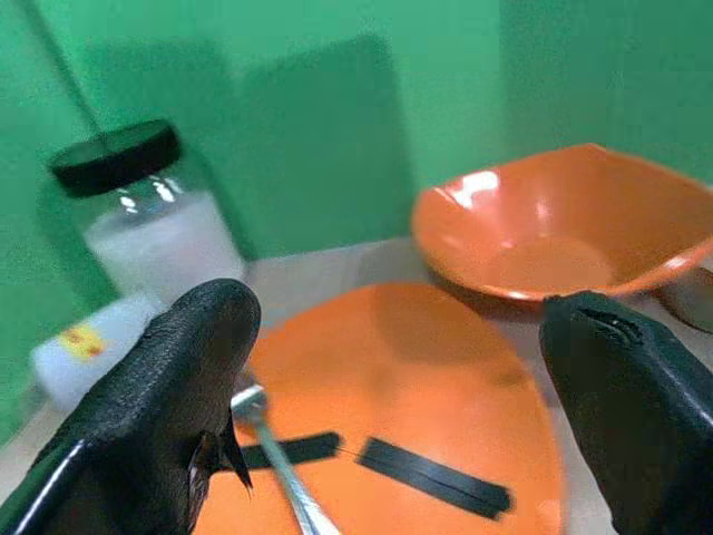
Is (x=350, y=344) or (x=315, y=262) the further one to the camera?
(x=315, y=262)

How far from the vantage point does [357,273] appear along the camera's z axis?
389 mm

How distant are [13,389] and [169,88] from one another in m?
0.250

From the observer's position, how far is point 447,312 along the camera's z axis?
309mm

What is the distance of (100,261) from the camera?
34.0 cm

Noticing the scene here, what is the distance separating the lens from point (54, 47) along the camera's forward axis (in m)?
0.348

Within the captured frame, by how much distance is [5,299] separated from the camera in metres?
0.307

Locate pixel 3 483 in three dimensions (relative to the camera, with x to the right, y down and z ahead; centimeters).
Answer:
(-22.3, 13.2, 28.1)

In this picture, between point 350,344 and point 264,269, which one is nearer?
point 350,344

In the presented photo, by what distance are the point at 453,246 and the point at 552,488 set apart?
17.6cm

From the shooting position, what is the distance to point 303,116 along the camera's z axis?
370mm

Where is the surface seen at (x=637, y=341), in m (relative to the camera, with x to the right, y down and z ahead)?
(0.045, 0.011, 0.072)

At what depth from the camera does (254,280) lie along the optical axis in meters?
0.414

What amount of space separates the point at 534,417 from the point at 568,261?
0.466 feet

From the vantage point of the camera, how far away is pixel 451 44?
1.103ft

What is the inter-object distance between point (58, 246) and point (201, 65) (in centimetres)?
18.0

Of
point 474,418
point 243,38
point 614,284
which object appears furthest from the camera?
point 243,38

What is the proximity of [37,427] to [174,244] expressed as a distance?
0.512 ft

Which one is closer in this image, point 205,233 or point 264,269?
point 205,233

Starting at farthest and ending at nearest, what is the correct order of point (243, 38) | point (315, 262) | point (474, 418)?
point (315, 262), point (243, 38), point (474, 418)

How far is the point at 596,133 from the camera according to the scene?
36.3 cm

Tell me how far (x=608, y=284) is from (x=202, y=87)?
34.0cm

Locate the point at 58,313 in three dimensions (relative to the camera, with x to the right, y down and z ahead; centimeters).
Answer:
(-23.0, 3.3, 34.0)
